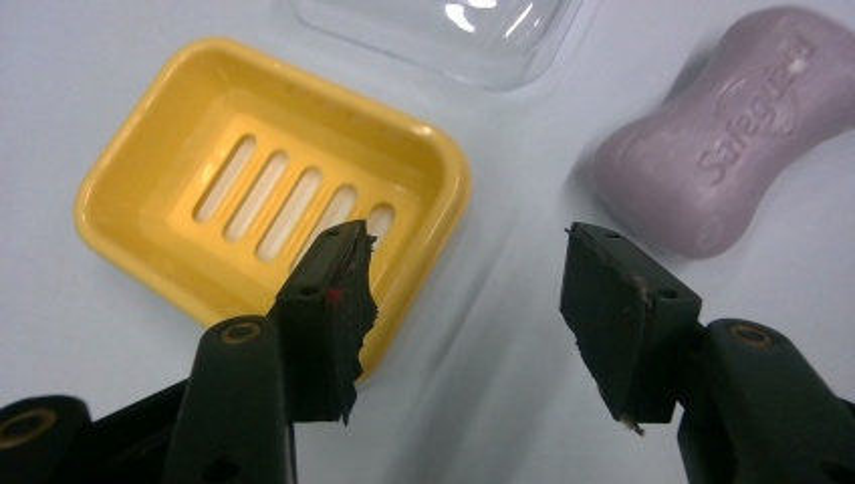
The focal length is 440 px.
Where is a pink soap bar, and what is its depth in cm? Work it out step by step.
Location: (737, 122)
Endpoints: (693, 79), (780, 175)
Size in the image = sqrt((780 - 693)**2 + (175 - 79)**2) = 130 px
Actual size ~ 4.0 cm
Depth = focal length * actual size / size in the image = 440 * 4.0 / 130 = 13.5 cm
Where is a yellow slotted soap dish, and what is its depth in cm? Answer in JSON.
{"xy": [273, 190], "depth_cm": 17.7}
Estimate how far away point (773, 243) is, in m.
0.149
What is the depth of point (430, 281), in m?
0.166
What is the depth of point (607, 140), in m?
0.147
